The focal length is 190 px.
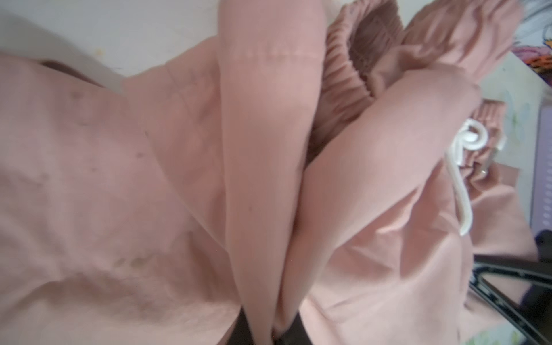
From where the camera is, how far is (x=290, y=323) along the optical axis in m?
0.061

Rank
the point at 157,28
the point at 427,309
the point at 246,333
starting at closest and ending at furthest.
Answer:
the point at 246,333, the point at 427,309, the point at 157,28

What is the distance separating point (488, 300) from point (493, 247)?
3.6 centimetres

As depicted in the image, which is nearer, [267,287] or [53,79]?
[267,287]

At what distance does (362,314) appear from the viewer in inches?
4.35

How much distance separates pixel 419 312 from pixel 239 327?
11.8 centimetres

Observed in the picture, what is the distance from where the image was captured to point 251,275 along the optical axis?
77mm

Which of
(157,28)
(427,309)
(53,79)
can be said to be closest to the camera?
(427,309)

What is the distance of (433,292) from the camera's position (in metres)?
0.111

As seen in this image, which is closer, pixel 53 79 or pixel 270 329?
pixel 270 329

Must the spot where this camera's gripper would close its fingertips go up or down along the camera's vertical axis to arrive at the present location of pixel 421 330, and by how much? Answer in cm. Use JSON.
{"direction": "down", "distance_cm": 4.4}

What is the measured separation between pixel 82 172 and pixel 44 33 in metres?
0.119

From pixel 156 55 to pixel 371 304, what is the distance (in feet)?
0.829

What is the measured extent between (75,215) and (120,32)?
0.154m

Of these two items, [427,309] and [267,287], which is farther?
[427,309]

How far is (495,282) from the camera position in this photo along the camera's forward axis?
0.129 metres

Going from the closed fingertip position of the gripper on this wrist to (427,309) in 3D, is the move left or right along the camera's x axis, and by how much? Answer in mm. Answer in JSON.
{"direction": "right", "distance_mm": 94}

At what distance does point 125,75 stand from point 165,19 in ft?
0.214

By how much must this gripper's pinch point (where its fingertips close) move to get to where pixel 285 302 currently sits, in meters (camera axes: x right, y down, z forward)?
(0.007, -0.006, -0.025)

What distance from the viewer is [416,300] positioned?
111mm

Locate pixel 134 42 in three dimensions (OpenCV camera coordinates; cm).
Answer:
(-12.7, -11.0, 18.3)

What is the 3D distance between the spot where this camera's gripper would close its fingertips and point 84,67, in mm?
223

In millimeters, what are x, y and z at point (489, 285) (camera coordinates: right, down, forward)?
(147, 74, 130)

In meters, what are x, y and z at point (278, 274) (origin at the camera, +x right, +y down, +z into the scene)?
(0.004, 0.041, 0.078)

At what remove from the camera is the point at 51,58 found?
163mm

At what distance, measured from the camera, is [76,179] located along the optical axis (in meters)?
0.143

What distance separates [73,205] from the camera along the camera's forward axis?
0.139 meters
